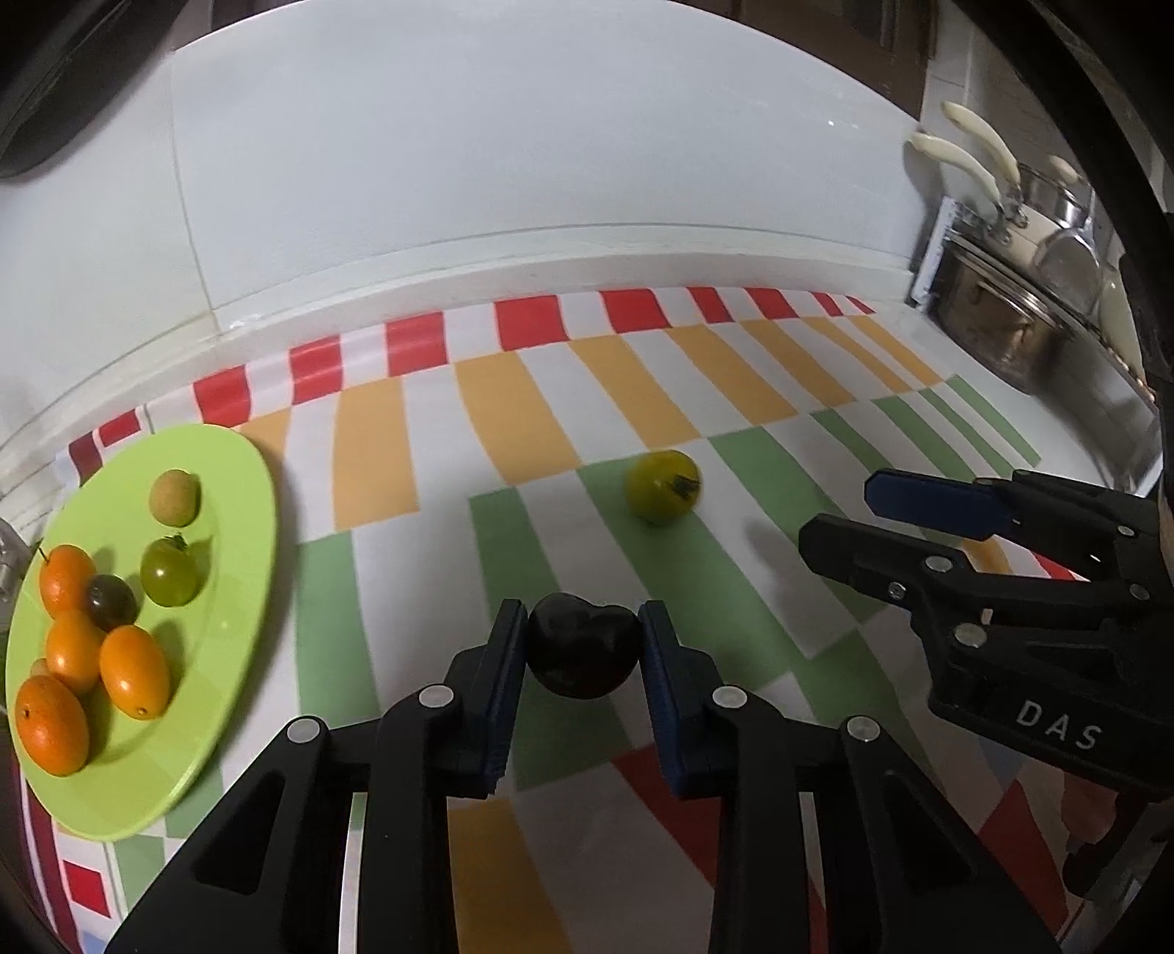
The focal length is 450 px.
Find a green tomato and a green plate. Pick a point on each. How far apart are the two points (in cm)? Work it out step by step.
Green tomato: pixel (662, 486), depth ≈ 16.3 cm
Green plate: pixel (235, 514), depth ≈ 15.0 cm
Gap in the image plane ≈ 17.6 cm
Depth gap = 16.3 - 15.0 = 1.3 cm
Distance = √(gap in the image plane² + depth gap²) = √(17.6² + 1.3²) = 17.6 cm
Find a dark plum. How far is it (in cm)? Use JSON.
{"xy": [584, 655], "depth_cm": 10.5}
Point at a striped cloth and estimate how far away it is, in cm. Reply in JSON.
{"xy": [514, 412], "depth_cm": 22.1}
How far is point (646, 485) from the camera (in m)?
0.165
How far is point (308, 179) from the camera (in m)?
0.171
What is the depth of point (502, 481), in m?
0.189
